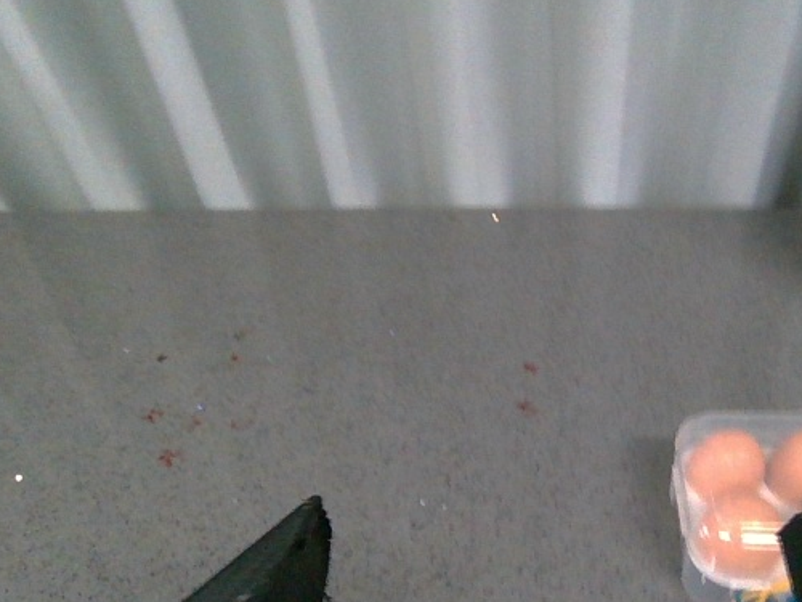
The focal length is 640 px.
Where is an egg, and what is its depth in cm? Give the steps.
Position in the image: (727, 461)
Endpoints: (686, 471), (762, 455)
Span in pixels = sqrt((762 - 686)^2 + (471 - 455)^2) = 78 px
True span: about 4.4 cm
Distance = focal length * true span / span in pixels = 640 * 4.4 / 78 = 36.1 cm
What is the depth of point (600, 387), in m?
0.487
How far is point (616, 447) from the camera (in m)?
0.439
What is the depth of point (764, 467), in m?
0.357
